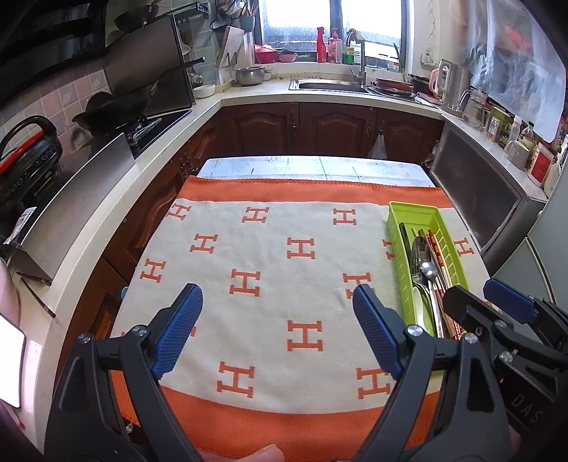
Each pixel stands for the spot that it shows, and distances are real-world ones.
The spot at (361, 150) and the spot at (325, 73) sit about 0.63 m from each other.
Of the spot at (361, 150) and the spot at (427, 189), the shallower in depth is the spot at (427, 189).
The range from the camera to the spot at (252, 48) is 1.04 m.
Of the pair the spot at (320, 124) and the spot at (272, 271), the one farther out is the spot at (320, 124).
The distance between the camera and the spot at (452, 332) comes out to 0.21 m.
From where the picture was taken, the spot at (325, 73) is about 1.12 m away.
